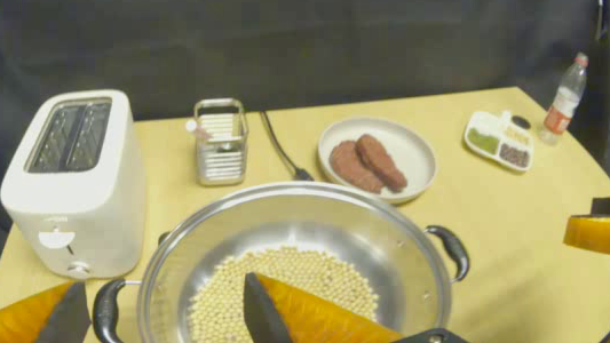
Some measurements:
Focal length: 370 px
the spot at pixel x=39, y=56 depth estimate (millimetres): 471
the spot at pixel x=441, y=197 camera depth (millimetres): 600
the spot at pixel x=283, y=336 camera distance (millimetres): 113
the spot at pixel x=165, y=62-to-spot at pixel x=324, y=117 depth gap (millimetres): 149
farther item, the spot at pixel x=74, y=270 vs the spot at pixel x=100, y=32: spot at pixel x=100, y=32
